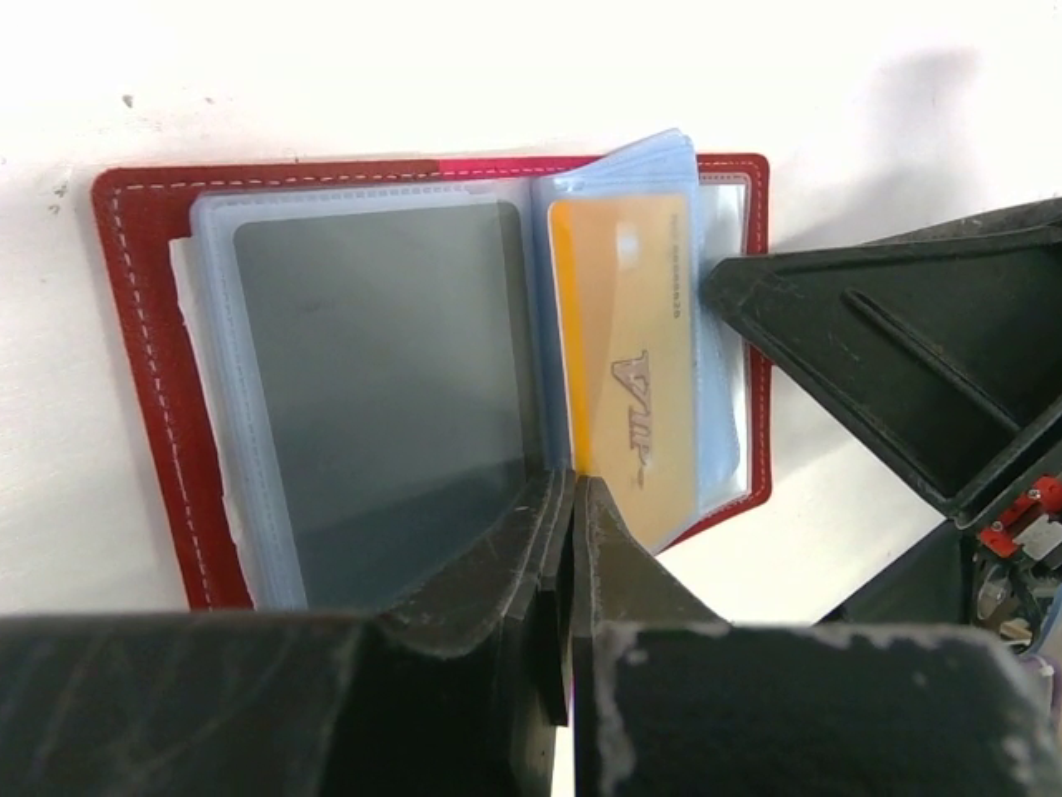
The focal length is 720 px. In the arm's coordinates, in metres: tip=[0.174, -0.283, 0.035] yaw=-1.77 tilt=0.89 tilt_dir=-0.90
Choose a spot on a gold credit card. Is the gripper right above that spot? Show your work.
Gold credit card: pixel (621, 248)
Going straight down, the gripper lands at: (520, 460)
Error right in the image ≈ 0.025 m
Error up in the image ≈ 0.048 m
Image right, in the arm's axes = (cos(yaw), sin(yaw)) = (cos(-1.77), sin(-1.77)) = (-0.198, -0.980)
Image up, in the arm's axes = (-sin(yaw), cos(yaw)) = (0.980, -0.198)
Move = error right × image right + error up × image up = 0.025 × (-0.198, -0.980) + 0.048 × (0.980, -0.198) = (0.042, -0.034) m
Goal = tip + move = (0.174, -0.283) + (0.042, -0.034) = (0.216, -0.317) m
Distance to move = √(0.042² + (-0.034)²) = 0.054 m
Lined up (within 0.02 m)? 0.054 ≥ 0.02, so no
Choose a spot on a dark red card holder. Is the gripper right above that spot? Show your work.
Dark red card holder: pixel (141, 198)
Going straight down, the gripper lands at: (520, 460)
Error right in the image ≈ -0.067 m
Error up in the image ≈ 0.057 m
Image right, in the arm's axes = (cos(yaw), sin(yaw)) = (cos(-1.77), sin(-1.77)) = (-0.198, -0.980)
Image up, in the arm's axes = (-sin(yaw), cos(yaw)) = (0.980, -0.198)
Move = error right × image right + error up × image up = -0.067 × (-0.198, -0.980) + 0.057 × (0.980, -0.198) = (0.069, 0.054) m
Goal = tip + move = (0.174, -0.283) + (0.069, 0.054) = (0.243, -0.229) m
Distance to move = √(0.069² + 0.054²) = 0.088 m
Lined up (within 0.02 m)? 0.088 ≥ 0.02, so no
